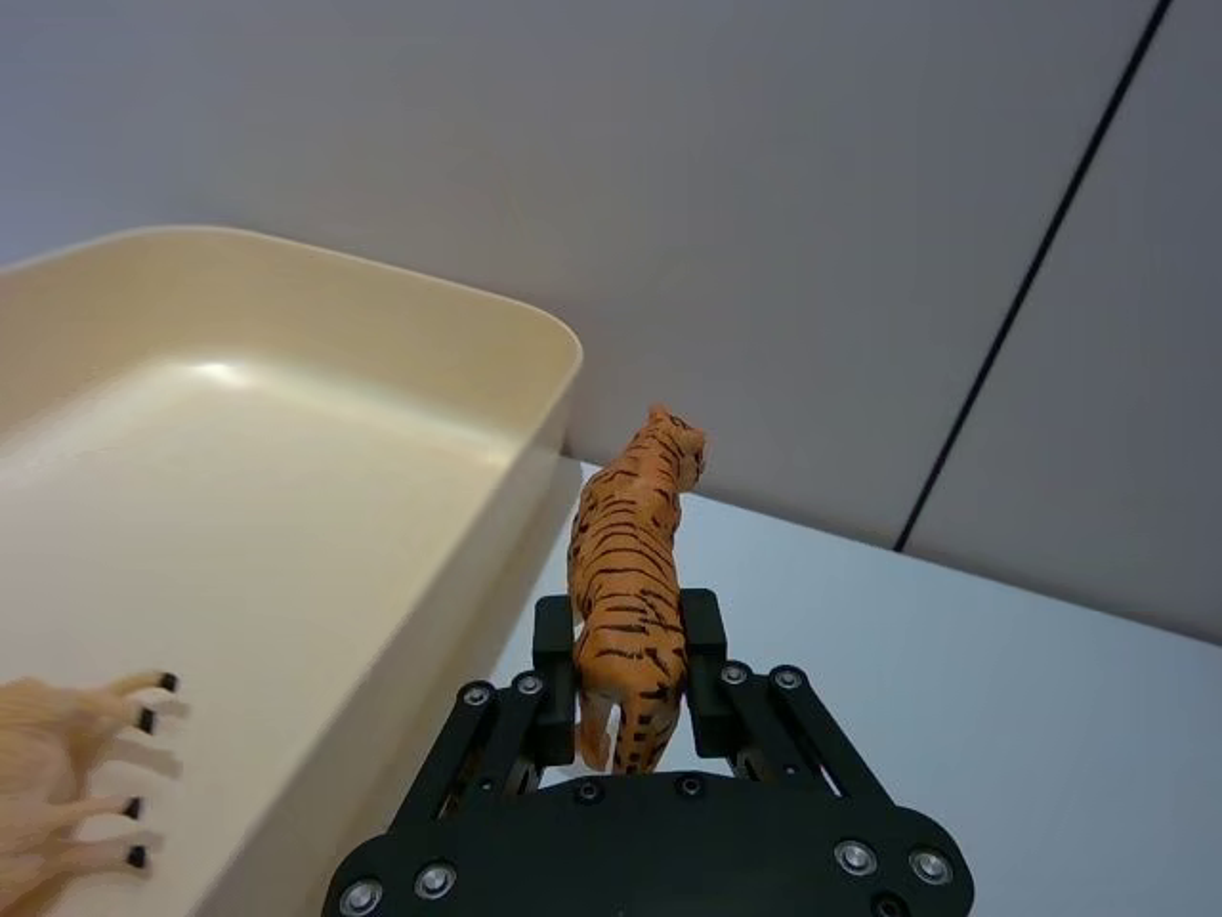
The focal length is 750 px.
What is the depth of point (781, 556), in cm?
36.7
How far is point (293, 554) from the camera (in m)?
0.33
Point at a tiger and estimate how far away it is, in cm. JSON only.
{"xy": [631, 566], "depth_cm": 16.4}
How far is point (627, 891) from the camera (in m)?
0.10
